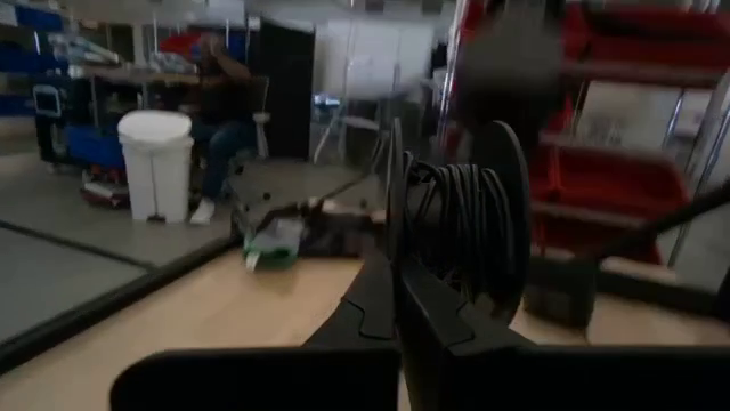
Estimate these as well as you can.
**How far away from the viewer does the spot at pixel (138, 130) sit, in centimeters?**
238.3 centimeters.

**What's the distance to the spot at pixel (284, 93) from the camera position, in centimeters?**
404.9 centimeters.

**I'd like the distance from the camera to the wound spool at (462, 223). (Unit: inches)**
4.7 inches.

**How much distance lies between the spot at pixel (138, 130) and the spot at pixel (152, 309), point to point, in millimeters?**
2415 millimeters.

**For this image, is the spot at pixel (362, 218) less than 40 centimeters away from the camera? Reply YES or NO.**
NO.

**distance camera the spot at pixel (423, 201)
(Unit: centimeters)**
12.3 centimeters.

